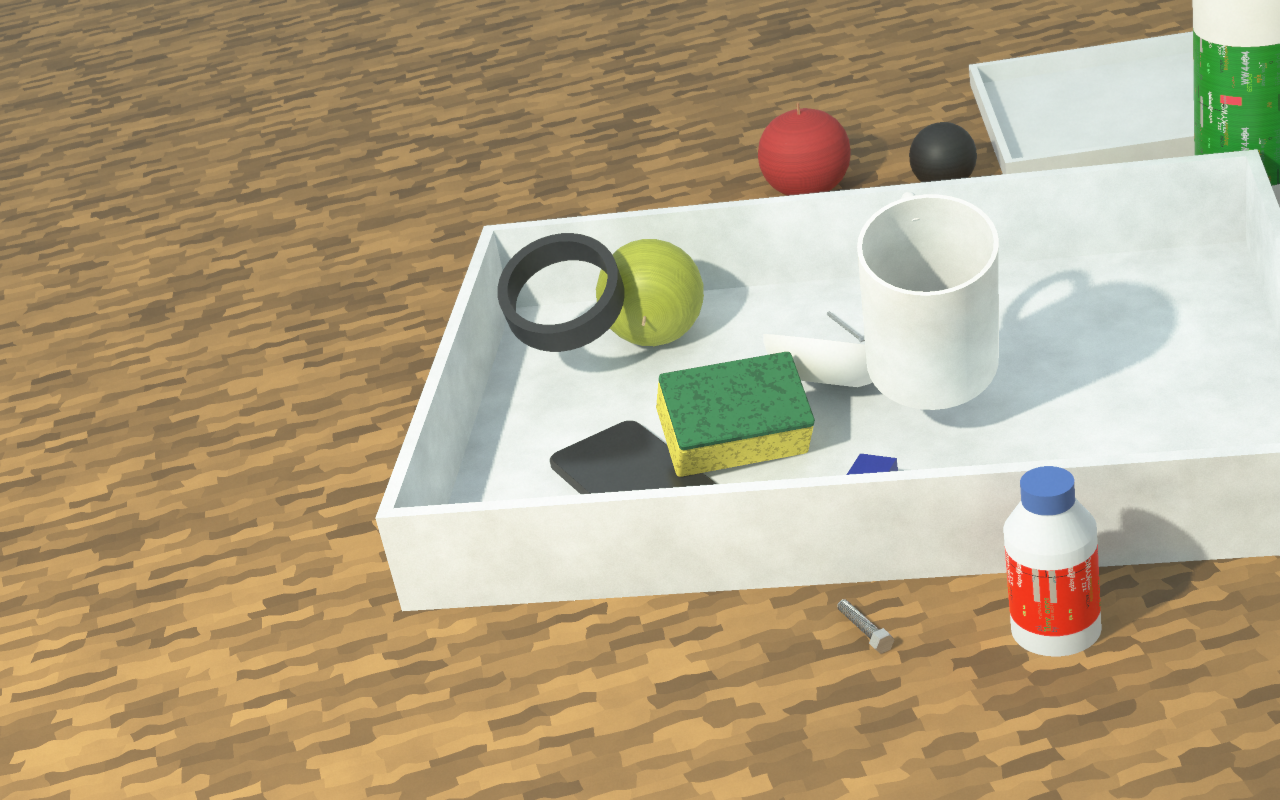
Prompt: Identify whichever of the spot at x=408, y=315 and the bowl at x=823, y=359 lies farther from the camera.
Response: The spot at x=408, y=315

Prompt: Identify whichever of the spot at x=351, y=440 and the bottle at x=1052, y=566 lies farther from the camera.
Response: The spot at x=351, y=440

Prompt: Identify whichever of the spot at x=850, y=341 and the mug at x=934, y=327 lies farther from the camera.
Response: The spot at x=850, y=341

Prompt: Identify whichever of the spot at x=890, y=70 and the spot at x=493, y=569 lies farther from the camera.
Response: The spot at x=890, y=70

Prompt: Identify whichever of the spot at x=1036, y=591 and the spot at x=677, y=414 lies farther from the camera.
Response: The spot at x=677, y=414

Prompt: How far off is the spot at x=408, y=315 from the bowl at x=823, y=359 in feet?
Response: 1.4 ft

